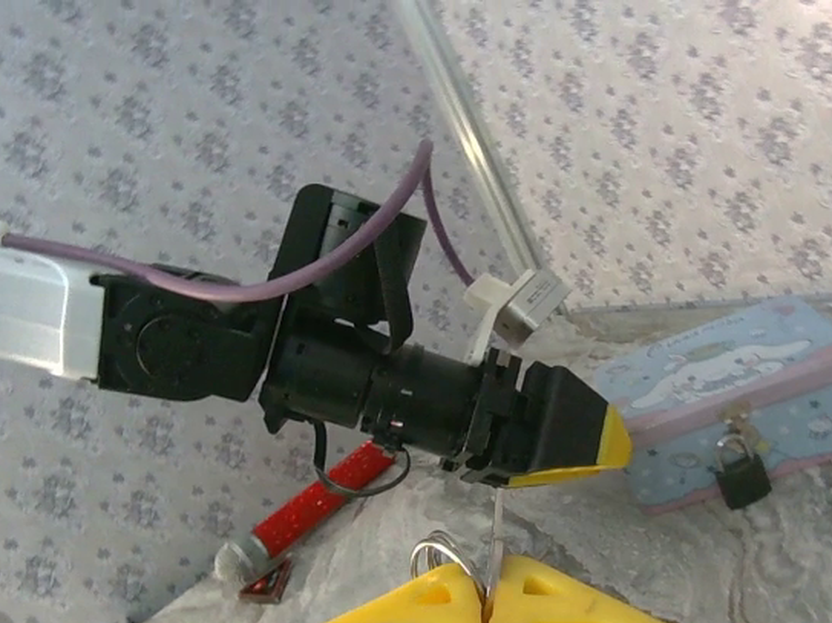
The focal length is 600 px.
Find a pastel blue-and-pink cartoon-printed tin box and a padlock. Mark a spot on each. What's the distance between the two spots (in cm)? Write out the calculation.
Pastel blue-and-pink cartoon-printed tin box: pixel (771, 374), depth ≈ 39.7 cm
Padlock: pixel (743, 478), depth ≈ 40.2 cm
Offset in the image plane ≈ 7.2 cm
Depth offset = 40.2 - 39.7 = 0.5 cm
Distance = sqrt(offset in the image plane^2 + depth offset^2) = sqrt(7.2^2 + 0.5^2) = 7.2 cm
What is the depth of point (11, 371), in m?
0.625
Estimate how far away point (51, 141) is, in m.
0.637
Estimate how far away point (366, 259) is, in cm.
29.8
